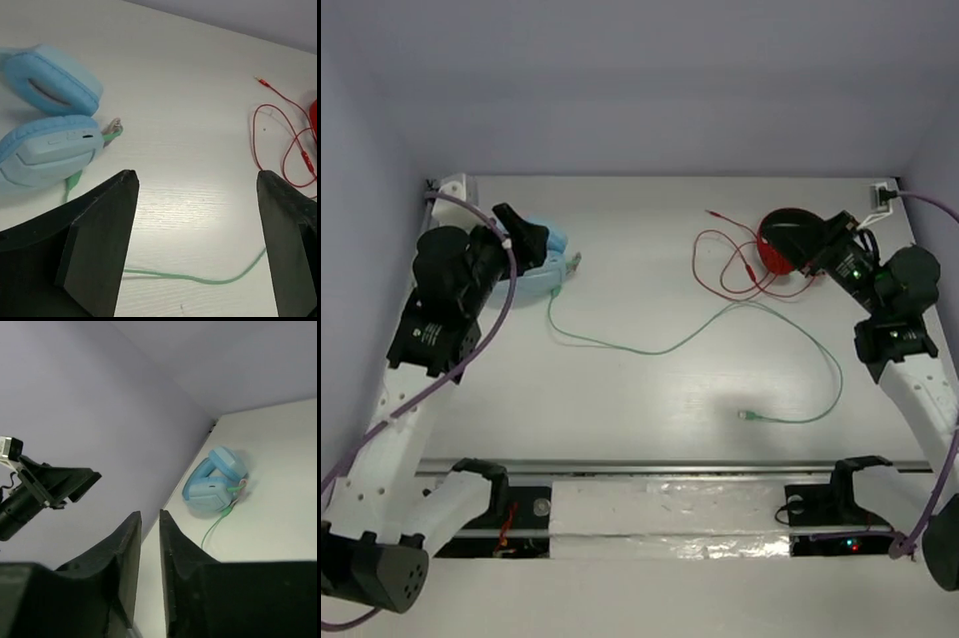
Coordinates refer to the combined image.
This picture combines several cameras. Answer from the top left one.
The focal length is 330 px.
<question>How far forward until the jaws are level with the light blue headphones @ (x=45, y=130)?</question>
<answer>About 143 mm.</answer>
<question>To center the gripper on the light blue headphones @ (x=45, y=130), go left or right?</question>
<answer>Left.</answer>
